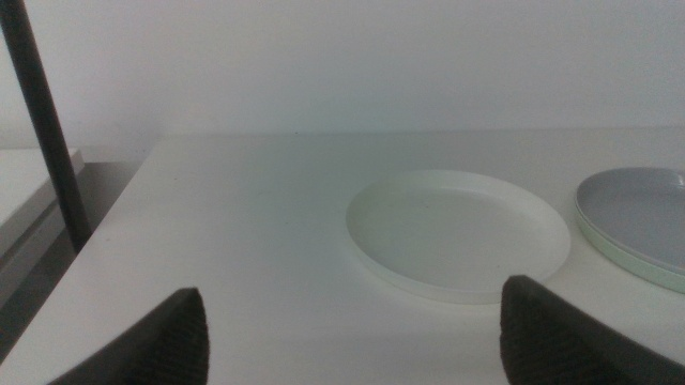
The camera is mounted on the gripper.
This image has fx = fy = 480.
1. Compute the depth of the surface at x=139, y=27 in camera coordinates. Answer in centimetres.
Roughly 56.4 centimetres.
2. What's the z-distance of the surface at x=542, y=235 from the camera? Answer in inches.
Roughly 16.2 inches.
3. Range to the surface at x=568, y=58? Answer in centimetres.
Roughly 59.2 centimetres.
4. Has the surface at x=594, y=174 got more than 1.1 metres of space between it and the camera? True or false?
False.
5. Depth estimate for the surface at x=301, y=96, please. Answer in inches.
Roughly 24.1 inches.
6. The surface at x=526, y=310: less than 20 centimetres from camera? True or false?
True.
